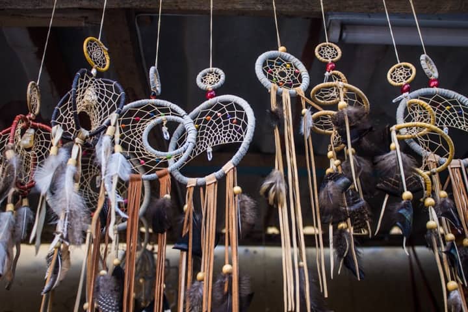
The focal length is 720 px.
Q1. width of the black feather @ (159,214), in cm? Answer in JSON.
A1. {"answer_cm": 3.5}

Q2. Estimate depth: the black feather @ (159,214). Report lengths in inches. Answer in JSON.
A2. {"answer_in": 44.6}

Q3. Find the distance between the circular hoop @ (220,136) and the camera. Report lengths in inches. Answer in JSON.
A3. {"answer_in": 47.4}

